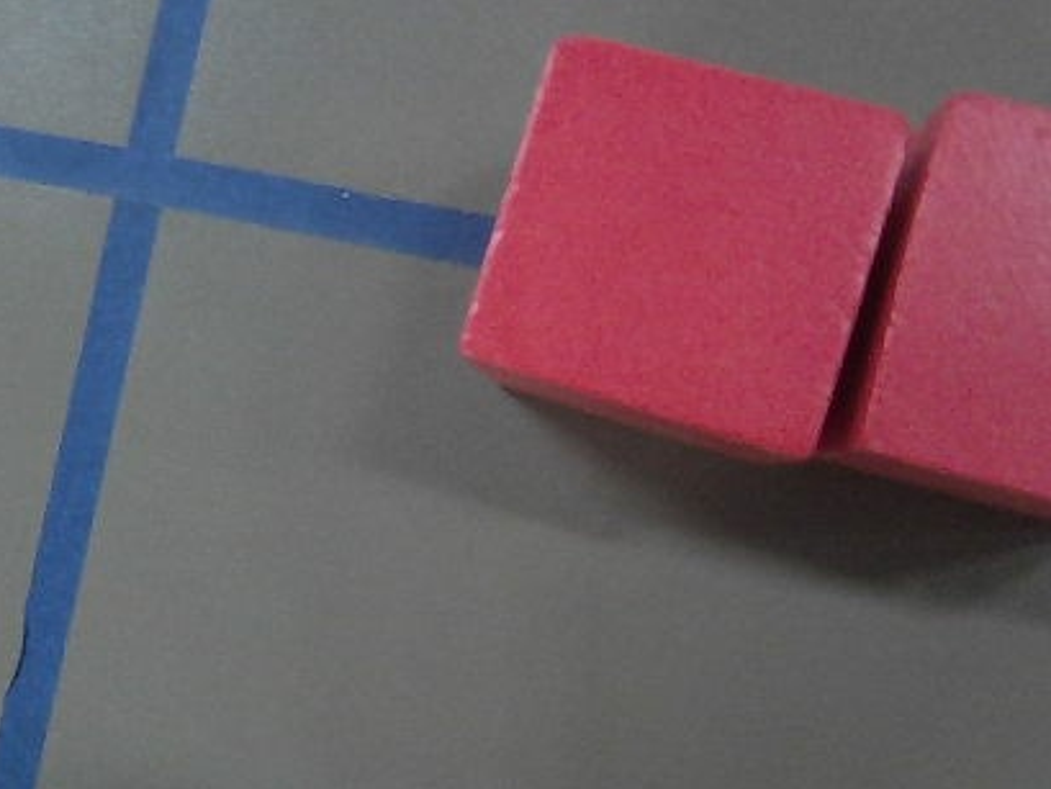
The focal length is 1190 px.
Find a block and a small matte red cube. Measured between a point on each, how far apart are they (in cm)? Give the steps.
Block: at (671, 281), depth ≈ 16.4 cm
Small matte red cube: at (1044, 343), depth ≈ 15.5 cm
Difference in the image plane ≈ 4.7 cm
Depth difference = 16.4 - 15.5 = 0.9 cm
Distance = √(difference in the image plane² + depth difference²) = √(4.7² + 0.9²) = 4.8 cm
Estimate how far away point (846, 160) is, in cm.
16.1
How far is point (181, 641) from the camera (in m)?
0.227
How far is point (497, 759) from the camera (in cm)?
21.5
